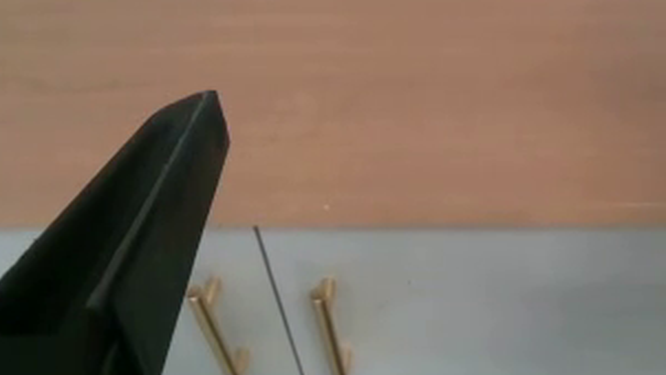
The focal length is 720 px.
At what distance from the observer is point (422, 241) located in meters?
0.45

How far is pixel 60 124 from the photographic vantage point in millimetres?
500

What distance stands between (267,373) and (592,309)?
27.7cm

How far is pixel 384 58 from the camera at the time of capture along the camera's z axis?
1.673 feet

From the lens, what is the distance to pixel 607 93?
1.498 feet

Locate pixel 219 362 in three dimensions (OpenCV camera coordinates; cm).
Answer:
(-8.3, 13.0, 56.8)

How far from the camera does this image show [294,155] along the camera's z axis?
44.9cm

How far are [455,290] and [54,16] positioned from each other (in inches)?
14.95

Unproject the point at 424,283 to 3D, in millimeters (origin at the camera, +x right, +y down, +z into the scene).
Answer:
(63, 64, 488)

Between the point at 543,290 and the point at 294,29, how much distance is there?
26.4cm

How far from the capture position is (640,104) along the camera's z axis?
444 millimetres

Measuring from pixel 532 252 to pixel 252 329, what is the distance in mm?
227

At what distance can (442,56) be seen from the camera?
1.649ft

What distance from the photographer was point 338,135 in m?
0.46

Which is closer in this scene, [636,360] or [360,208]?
[360,208]

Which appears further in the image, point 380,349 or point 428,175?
point 380,349

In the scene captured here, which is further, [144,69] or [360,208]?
[144,69]

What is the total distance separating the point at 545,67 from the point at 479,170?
0.11m

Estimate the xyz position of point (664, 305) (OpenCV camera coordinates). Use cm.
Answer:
(23.3, 8.4, 48.4)

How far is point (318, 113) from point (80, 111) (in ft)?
0.53

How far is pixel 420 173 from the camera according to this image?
0.43 meters
